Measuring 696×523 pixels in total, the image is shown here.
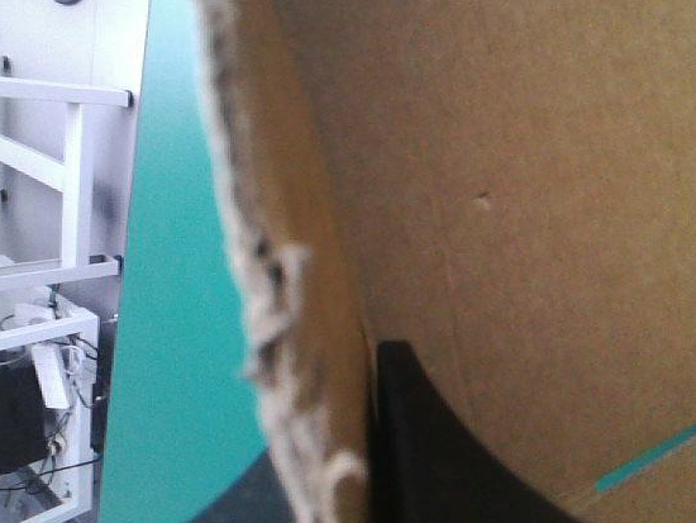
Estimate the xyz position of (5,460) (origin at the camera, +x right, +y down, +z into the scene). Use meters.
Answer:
(-1.132, 0.656, 2.168)

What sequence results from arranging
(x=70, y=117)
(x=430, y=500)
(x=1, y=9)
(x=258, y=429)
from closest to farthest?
(x=430, y=500) < (x=258, y=429) < (x=70, y=117) < (x=1, y=9)

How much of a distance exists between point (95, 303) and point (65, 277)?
266mm

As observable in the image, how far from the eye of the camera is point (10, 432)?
2.168 metres

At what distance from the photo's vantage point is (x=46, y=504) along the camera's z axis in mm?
2454

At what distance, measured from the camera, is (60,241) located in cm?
249.4

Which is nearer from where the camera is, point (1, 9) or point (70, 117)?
point (70, 117)

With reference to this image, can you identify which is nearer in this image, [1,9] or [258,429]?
[258,429]

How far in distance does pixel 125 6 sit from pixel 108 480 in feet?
5.943

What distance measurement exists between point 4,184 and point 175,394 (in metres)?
2.657

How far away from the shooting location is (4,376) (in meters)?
2.141

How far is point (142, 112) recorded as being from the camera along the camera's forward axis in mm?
539

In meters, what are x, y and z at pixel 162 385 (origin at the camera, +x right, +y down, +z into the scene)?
(-0.164, 0.110, 0.571)

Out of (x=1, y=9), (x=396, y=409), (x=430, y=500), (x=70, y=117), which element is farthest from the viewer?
(x=1, y=9)

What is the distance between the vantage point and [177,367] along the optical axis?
550mm

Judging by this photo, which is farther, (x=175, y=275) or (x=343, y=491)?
(x=175, y=275)

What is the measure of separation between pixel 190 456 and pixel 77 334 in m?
1.745

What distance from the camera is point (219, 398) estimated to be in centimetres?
51.5

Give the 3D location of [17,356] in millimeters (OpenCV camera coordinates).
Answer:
(-1128, 321, 2211)

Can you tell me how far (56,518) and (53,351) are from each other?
0.599 m

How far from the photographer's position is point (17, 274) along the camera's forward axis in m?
2.005

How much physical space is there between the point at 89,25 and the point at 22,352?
116.2cm

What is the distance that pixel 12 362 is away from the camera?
2.168 metres
